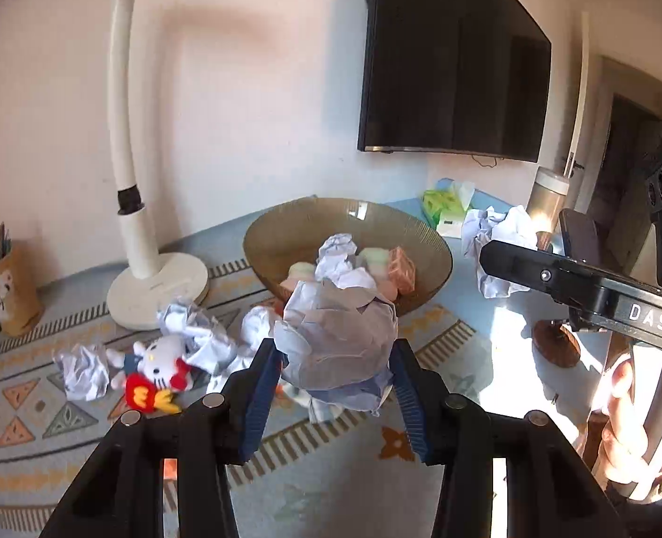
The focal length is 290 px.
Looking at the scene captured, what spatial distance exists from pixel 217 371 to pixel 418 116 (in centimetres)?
51.3

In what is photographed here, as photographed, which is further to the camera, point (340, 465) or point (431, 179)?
point (431, 179)

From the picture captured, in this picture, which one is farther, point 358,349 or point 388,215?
point 388,215

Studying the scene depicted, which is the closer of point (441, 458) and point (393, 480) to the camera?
point (441, 458)

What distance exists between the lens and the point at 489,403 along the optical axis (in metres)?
0.250

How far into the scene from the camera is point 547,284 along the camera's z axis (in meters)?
0.109

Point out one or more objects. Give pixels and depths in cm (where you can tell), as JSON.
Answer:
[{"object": "brown bowl", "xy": [288, 235], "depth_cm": 43.8}, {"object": "crumpled paper ball", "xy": [336, 338], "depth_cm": 10.9}, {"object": "patterned rug", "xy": [30, 427]}, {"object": "white plush toy", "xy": [156, 365], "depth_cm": 22.4}]

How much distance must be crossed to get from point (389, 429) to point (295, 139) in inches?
18.29

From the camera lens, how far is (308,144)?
1.629 ft

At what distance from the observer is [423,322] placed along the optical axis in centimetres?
35.3

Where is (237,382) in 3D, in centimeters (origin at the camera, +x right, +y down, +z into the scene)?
(-3.0, 3.6, 8.4)

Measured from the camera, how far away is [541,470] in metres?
0.042

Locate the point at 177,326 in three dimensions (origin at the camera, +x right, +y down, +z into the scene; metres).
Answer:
(-0.157, 0.058, 0.262)

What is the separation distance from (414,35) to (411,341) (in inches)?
19.50

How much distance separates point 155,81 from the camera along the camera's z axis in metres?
0.292

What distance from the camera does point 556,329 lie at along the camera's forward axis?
0.329 m

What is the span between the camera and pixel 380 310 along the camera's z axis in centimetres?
12.1

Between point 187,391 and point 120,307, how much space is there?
0.162m
